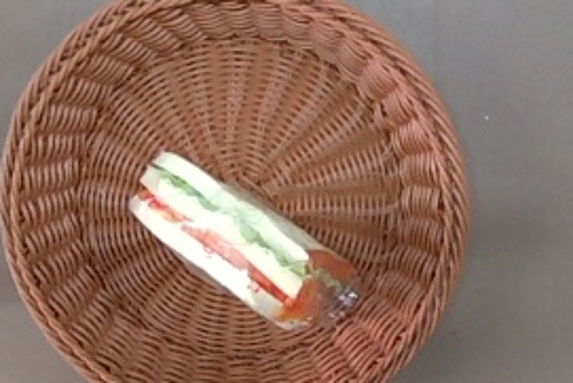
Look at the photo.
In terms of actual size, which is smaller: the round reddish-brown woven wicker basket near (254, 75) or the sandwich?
the sandwich

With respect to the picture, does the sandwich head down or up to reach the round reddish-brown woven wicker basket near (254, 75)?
up

